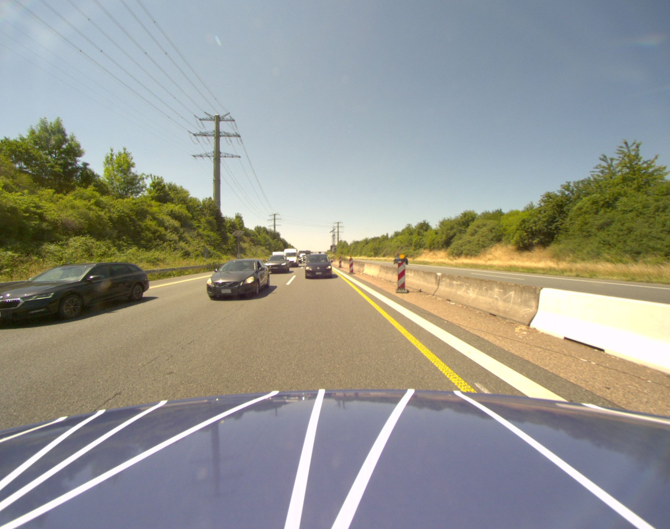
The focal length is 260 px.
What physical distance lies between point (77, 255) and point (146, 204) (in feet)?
73.9

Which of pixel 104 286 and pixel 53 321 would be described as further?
pixel 104 286

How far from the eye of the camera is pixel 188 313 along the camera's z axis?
775cm

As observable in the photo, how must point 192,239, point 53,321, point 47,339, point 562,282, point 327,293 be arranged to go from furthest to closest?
1. point 192,239
2. point 562,282
3. point 327,293
4. point 53,321
5. point 47,339

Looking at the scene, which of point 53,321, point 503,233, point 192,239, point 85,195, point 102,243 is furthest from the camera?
point 503,233

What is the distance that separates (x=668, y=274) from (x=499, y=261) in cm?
1963

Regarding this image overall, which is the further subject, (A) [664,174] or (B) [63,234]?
(A) [664,174]

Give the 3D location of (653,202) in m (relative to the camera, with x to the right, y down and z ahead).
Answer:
(25.20, -4.95, 22.23)

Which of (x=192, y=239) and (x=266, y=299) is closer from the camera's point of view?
(x=266, y=299)

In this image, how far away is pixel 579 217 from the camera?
90.5 feet

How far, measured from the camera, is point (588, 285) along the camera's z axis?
16063 millimetres

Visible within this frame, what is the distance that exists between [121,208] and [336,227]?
125ft

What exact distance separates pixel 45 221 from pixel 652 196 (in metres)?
47.8

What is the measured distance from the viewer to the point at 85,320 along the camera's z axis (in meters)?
7.08

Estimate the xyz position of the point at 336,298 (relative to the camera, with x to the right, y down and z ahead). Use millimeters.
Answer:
(2, 1268, 9968)

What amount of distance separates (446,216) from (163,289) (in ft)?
205

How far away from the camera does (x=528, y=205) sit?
4297 centimetres

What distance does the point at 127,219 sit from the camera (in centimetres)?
2491

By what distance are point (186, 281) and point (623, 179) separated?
133ft

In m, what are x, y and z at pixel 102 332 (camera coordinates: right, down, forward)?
(-5.42, 1.57, 5.89)

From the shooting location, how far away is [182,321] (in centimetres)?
677

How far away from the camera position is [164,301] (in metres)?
9.96

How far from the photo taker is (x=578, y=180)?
3113 centimetres
